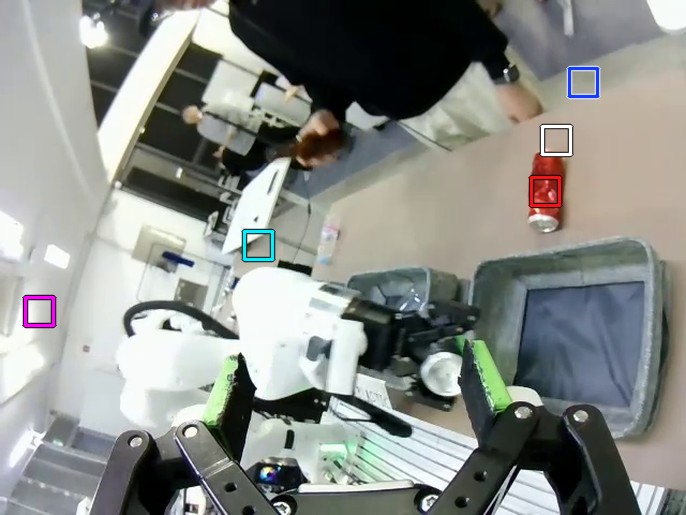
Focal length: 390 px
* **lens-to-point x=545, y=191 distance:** 0.55 metres
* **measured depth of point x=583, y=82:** 1.51 metres
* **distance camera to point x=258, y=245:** 2.61 metres
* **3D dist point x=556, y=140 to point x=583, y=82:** 1.37 metres
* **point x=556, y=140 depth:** 0.60 metres
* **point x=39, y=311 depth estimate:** 3.10 metres
